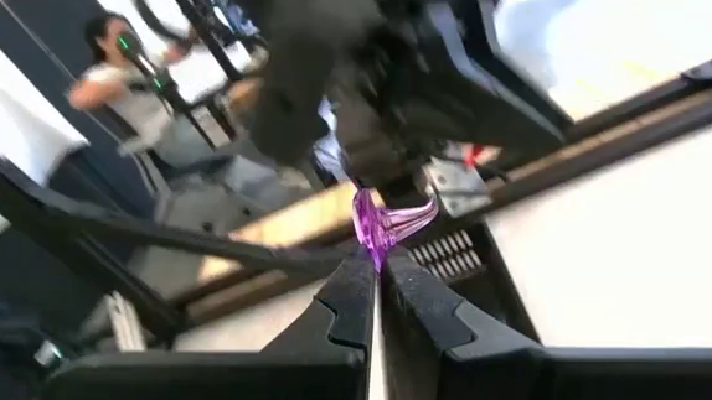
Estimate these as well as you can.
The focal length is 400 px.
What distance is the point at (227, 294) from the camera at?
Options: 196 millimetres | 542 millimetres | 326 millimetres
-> 542 millimetres
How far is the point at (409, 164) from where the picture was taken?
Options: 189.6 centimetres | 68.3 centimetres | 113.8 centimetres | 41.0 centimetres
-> 41.0 centimetres
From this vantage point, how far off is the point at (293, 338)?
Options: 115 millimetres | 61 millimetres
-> 61 millimetres
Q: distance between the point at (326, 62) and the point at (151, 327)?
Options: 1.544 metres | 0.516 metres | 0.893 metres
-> 0.516 metres
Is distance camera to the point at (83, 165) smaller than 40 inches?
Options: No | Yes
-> No
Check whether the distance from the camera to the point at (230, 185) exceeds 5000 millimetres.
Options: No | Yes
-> No
